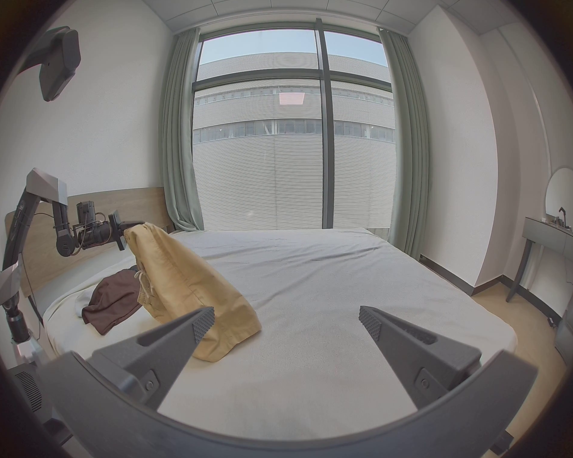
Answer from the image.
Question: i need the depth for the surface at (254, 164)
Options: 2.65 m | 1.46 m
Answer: 1.46 m

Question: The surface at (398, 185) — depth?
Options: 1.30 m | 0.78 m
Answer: 1.30 m

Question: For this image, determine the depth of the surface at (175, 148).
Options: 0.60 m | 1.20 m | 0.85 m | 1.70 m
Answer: 1.20 m

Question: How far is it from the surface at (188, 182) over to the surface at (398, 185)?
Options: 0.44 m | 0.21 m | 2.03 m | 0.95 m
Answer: 2.03 m

